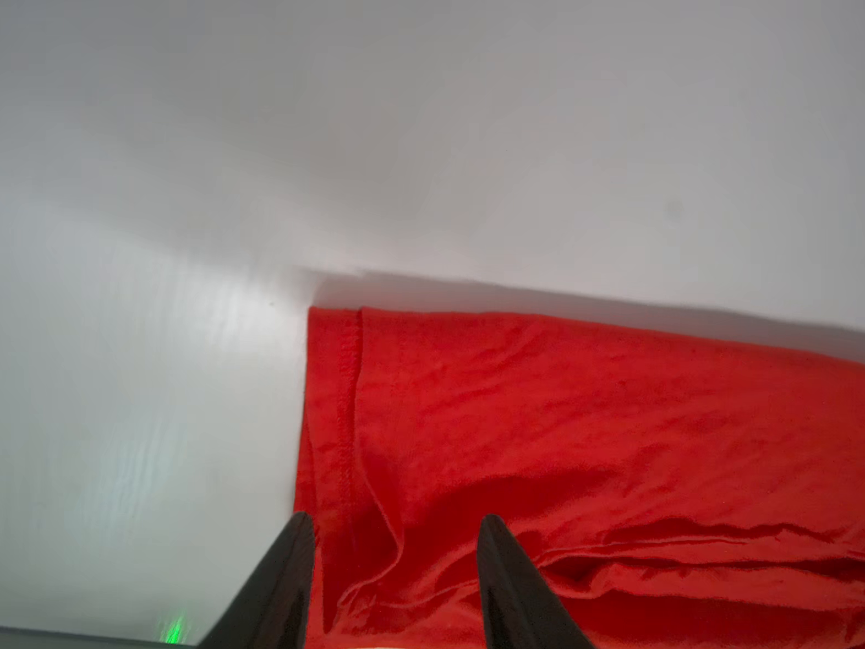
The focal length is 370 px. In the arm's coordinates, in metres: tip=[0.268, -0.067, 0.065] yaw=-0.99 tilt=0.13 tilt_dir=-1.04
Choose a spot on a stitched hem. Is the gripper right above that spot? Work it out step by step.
Stitched hem: pixel (344, 399)
Going straight down, the gripper lands at: (364, 395)
Gap right in the picture ~ -0.008 m
Gap up in the picture ~ -0.002 m
Picture right, in the arm's axes = (cos(yaw), sin(yaw)) = (cos(-0.99), sin(-0.99)) = (0.549, -0.836)
Picture up, in the arm's axes = (-sin(yaw), cos(yaw)) = (0.836, 0.549)
Move = gap right * picture right + gap up * picture up = -0.008 * (0.549, -0.836) + (-0.002) * (0.836, 0.549) = (-0.006, 0.006) m
Goal = tip + move = (0.268, -0.067) + (-0.006, 0.006) = (0.262, -0.061) m
Length of the move = sqrt((-0.006)**2 + 0.006**2) = 0.008 m
Lined up (within 0.02 m)? 0.008 < 0.02, so yes
